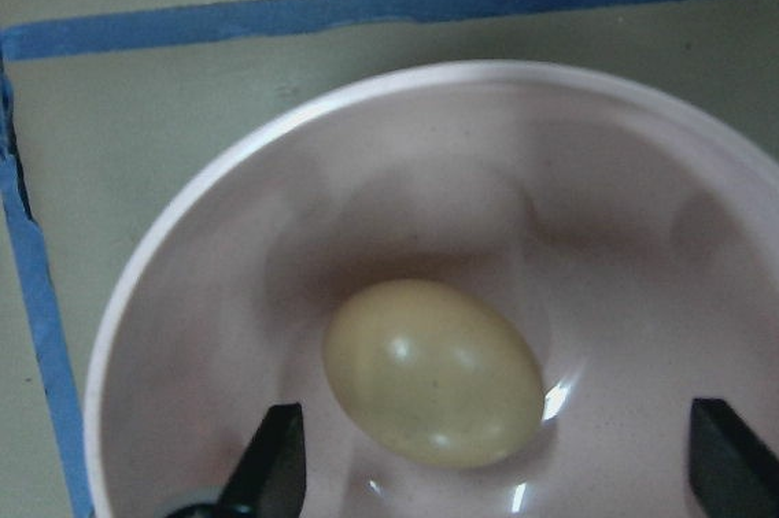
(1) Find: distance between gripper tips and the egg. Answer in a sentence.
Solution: The distance separating the egg from the fingertips is 0.024 m.
